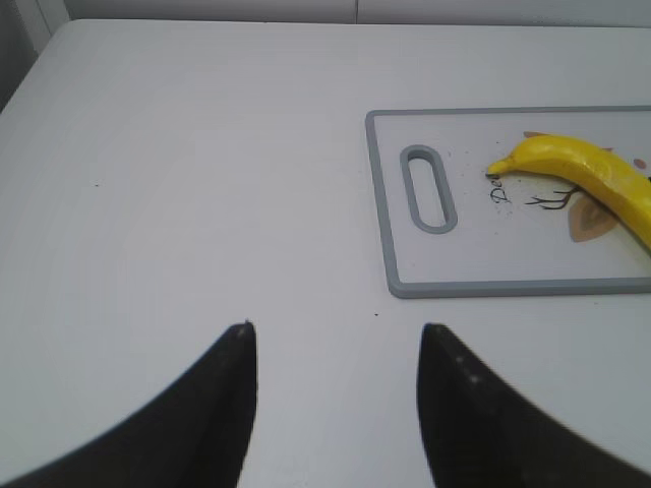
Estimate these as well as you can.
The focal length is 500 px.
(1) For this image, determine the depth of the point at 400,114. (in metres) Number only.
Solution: 0.531
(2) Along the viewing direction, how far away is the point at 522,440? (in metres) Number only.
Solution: 0.072
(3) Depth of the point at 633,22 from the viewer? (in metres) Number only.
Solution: 0.658
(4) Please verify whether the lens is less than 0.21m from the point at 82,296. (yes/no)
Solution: No.
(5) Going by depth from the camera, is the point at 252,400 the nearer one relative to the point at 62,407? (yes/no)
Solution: Yes.
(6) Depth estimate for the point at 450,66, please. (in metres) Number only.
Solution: 0.595
